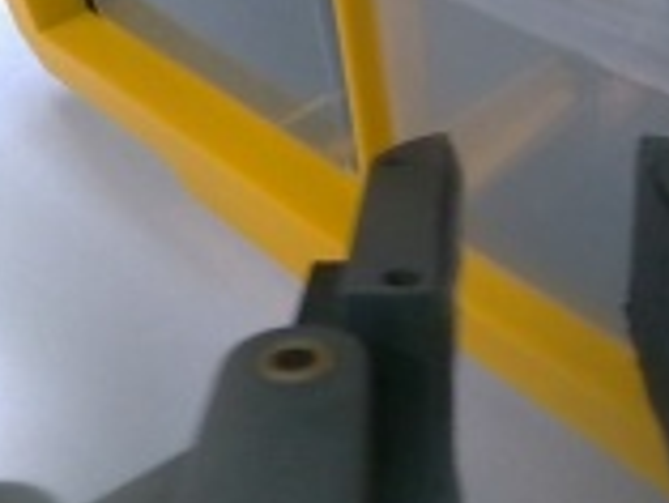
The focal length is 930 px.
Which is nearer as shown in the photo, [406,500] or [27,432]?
[406,500]

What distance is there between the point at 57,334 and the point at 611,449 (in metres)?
0.119

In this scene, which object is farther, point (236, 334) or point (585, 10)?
point (236, 334)

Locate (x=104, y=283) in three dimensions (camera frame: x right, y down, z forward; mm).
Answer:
(-51, 6, 219)

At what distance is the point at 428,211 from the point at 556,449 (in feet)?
0.312

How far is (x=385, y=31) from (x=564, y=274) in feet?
0.168

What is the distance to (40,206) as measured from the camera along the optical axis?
0.241 metres

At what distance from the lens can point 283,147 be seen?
7.96 inches

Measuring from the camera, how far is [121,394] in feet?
0.645

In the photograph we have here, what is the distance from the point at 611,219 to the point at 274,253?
0.095m

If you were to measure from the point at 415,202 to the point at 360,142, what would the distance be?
79 mm

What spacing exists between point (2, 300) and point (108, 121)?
6.3 cm

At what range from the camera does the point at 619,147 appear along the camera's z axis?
116mm

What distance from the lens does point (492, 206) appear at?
0.161 meters

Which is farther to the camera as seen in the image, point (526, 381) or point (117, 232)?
point (117, 232)

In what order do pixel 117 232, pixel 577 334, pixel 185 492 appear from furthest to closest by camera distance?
pixel 117 232
pixel 577 334
pixel 185 492

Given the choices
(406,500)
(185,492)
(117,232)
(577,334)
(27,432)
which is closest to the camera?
(185,492)

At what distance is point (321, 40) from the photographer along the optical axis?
0.170 meters

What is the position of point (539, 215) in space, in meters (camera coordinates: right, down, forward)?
(0.034, -0.006, 0.153)

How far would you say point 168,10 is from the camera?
21.8 cm

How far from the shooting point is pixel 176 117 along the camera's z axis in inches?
8.53

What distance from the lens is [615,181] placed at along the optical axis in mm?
122

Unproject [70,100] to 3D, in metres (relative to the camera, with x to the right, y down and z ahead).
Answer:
(-0.074, -0.043, 0.271)
